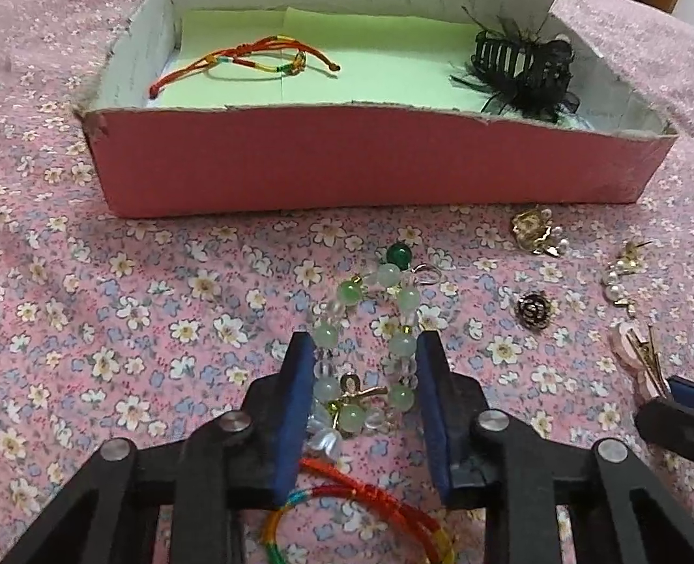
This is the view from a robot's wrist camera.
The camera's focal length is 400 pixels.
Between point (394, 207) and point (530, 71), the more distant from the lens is point (530, 71).
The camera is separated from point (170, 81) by 18.0 centimeters.
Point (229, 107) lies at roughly 9.9 centimeters from the camera.
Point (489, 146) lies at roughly 12.6 centimeters from the camera.
